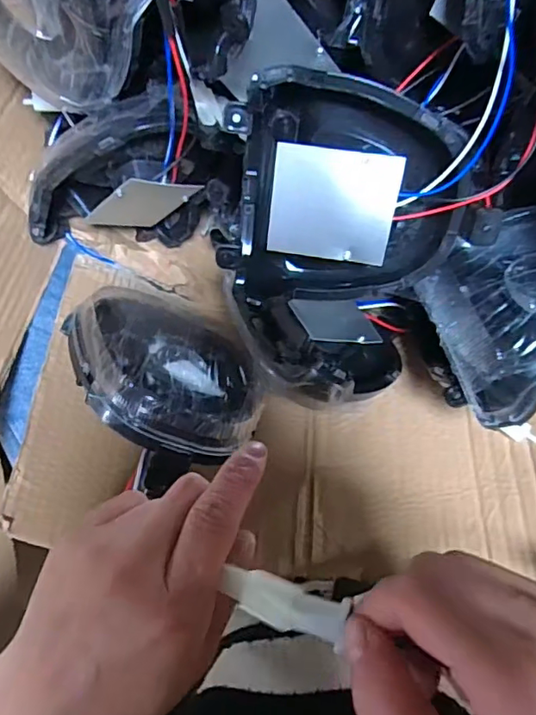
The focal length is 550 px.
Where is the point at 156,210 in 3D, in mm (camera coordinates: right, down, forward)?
(-88, -116, 433)

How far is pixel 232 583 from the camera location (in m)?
0.188

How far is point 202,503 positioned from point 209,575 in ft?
0.081

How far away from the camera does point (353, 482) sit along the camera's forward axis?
38.8cm

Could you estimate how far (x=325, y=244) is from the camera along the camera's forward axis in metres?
0.325

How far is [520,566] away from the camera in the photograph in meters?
0.332

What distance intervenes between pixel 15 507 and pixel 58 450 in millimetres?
44

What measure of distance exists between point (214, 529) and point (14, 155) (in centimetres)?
32.2

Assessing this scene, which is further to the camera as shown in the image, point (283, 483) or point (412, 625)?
point (283, 483)

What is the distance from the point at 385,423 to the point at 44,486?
236 millimetres

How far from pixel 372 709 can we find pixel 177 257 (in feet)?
1.301

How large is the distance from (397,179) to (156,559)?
0.228 m

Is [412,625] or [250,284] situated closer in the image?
[412,625]

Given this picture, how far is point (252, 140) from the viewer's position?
1.038ft

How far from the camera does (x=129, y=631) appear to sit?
178 mm

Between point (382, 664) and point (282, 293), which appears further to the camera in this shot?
point (282, 293)

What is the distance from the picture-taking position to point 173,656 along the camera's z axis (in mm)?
177

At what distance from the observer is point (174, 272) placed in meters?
0.449

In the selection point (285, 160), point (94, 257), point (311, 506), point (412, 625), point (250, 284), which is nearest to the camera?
point (412, 625)

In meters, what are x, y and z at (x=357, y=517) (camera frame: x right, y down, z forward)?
(0.061, 0.109, 0.374)

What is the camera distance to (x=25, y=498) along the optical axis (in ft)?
0.992

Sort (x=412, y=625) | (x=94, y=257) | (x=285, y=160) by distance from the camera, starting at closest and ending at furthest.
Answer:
(x=412, y=625)
(x=285, y=160)
(x=94, y=257)

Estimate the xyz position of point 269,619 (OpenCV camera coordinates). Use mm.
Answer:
(0, 85, 176)
